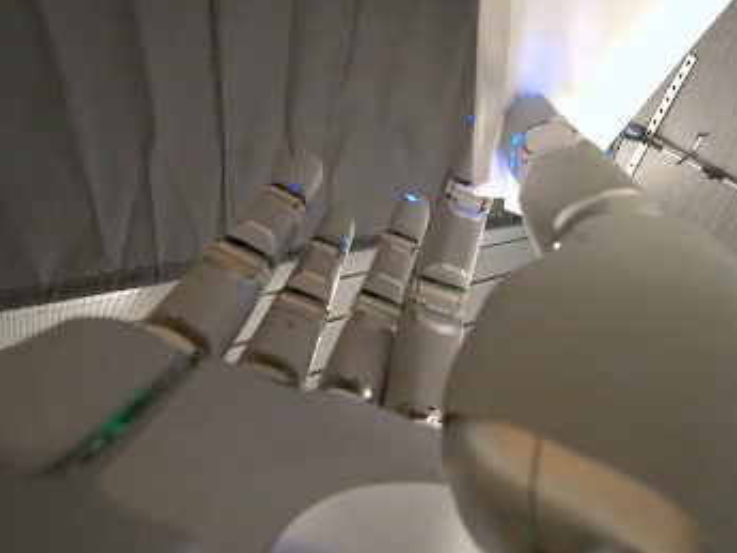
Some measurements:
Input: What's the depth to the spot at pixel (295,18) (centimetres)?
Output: The spot at pixel (295,18) sits about 63.0 cm away.
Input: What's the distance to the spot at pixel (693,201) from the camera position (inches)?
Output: It's roughly 68.0 in from the lens.
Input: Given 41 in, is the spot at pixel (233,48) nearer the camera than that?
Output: Yes
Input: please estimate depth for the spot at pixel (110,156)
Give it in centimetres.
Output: Around 63.4 cm.
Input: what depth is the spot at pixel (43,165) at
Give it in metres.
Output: Somewhere near 0.611 m.
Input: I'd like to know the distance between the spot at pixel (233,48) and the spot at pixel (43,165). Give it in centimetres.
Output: approx 25.9 cm
